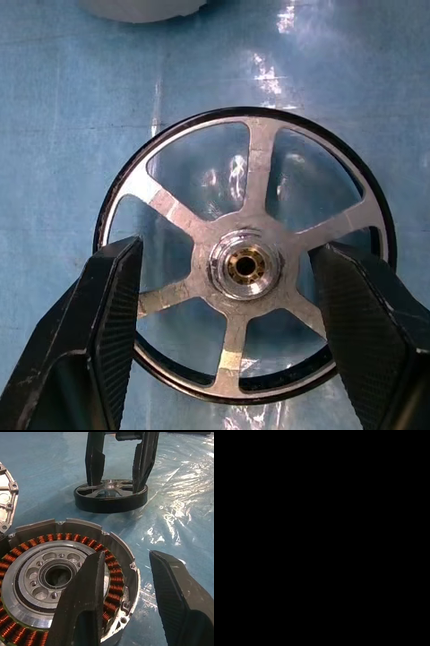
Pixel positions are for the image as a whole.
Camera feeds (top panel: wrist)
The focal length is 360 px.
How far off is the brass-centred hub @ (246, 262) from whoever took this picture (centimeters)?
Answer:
9.4
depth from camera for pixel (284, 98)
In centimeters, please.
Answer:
12.4
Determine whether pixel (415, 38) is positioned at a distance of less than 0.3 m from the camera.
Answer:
Yes.
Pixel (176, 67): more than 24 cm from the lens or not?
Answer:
No.
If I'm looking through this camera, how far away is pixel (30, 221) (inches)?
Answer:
5.9
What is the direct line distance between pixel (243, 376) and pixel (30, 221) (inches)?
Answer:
4.3
